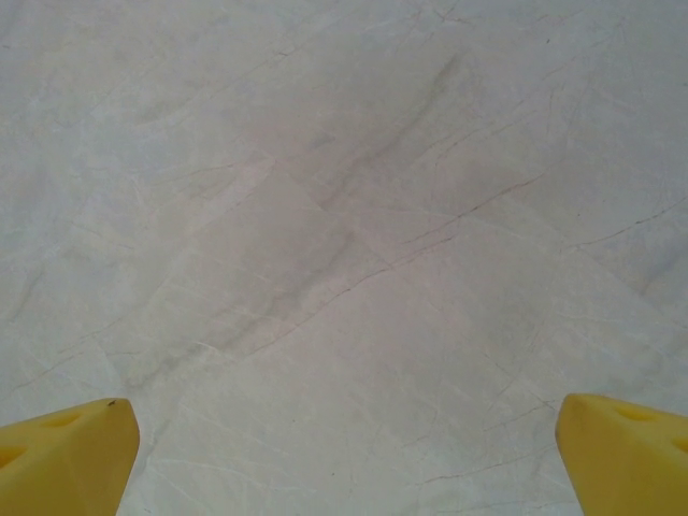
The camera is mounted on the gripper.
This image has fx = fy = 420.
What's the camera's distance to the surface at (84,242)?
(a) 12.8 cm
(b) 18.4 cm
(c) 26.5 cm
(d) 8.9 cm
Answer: (c)
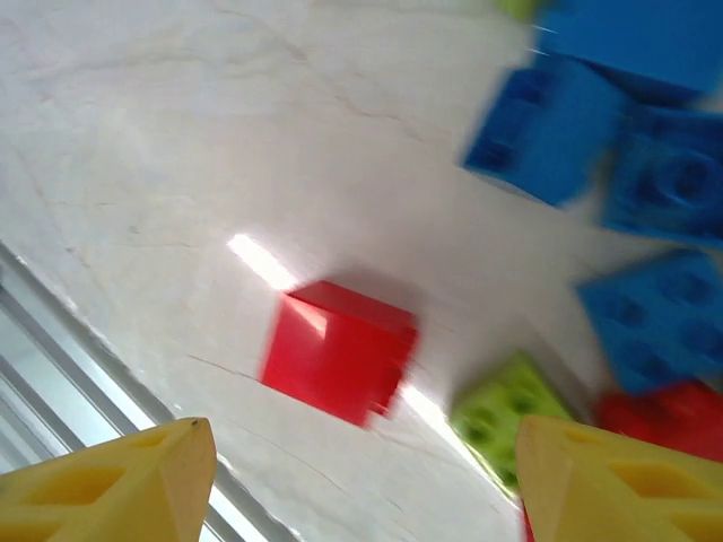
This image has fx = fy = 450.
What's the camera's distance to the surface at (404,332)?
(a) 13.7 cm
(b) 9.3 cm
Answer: (a)
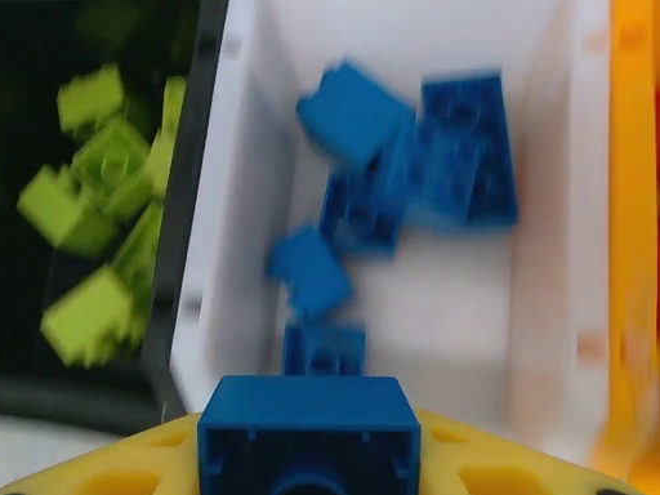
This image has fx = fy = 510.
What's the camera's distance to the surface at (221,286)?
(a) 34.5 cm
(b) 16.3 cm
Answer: (b)
